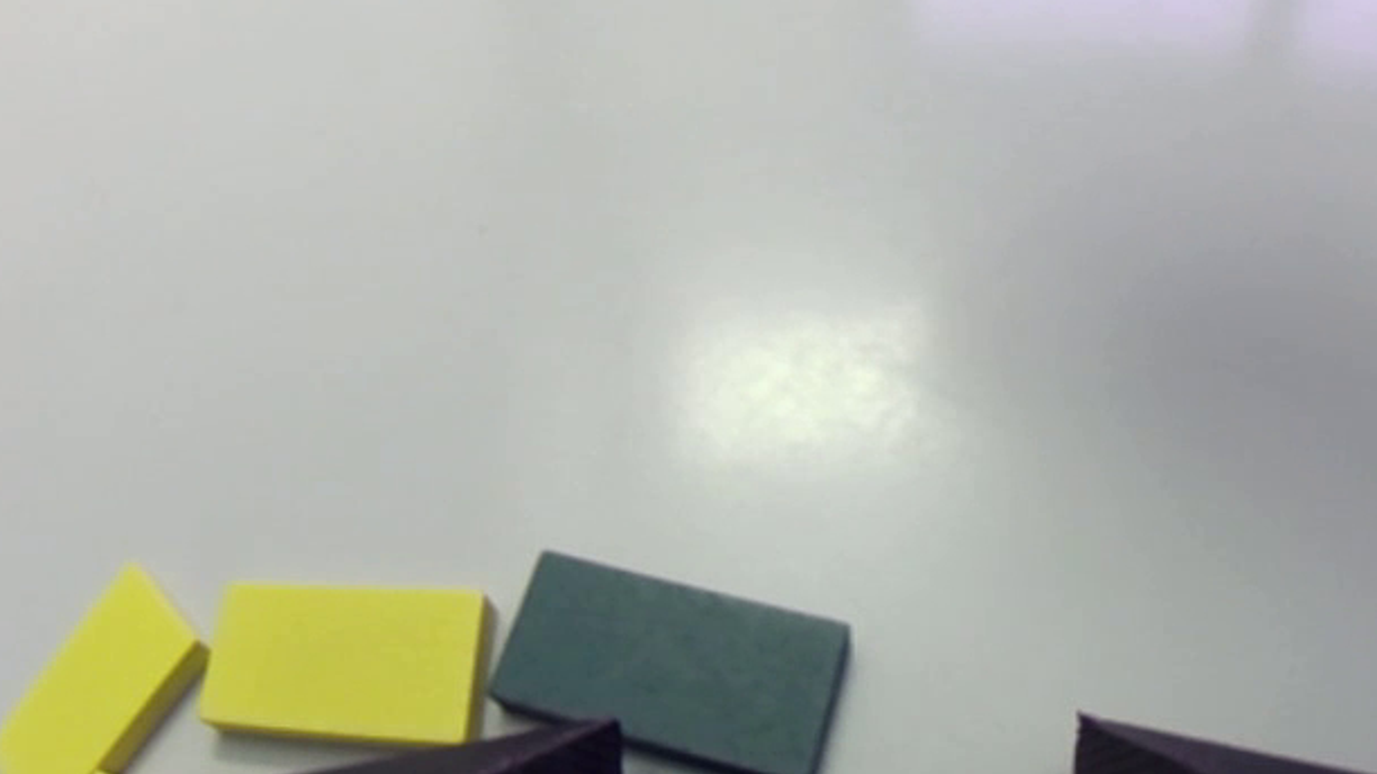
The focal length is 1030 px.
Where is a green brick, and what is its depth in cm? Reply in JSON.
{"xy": [709, 669], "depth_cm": 12.3}
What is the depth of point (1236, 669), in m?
0.126
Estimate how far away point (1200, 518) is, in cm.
13.7
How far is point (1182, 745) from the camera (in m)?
0.099
